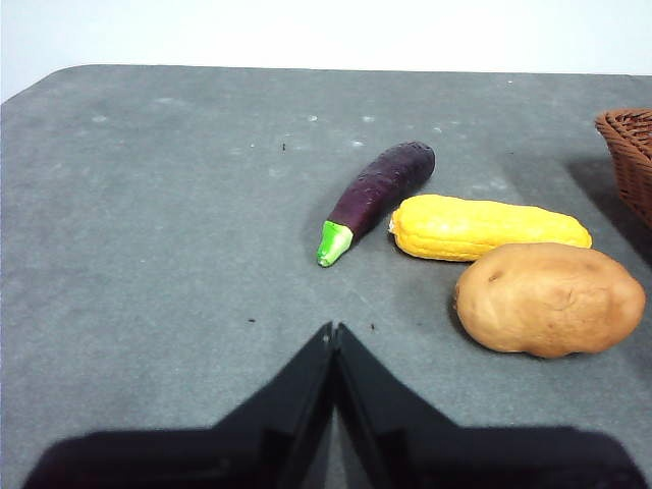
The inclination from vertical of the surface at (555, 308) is 30 deg.
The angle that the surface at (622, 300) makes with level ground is 46 deg.
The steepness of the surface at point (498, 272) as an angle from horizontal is 34 deg.
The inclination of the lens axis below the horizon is 37 deg.
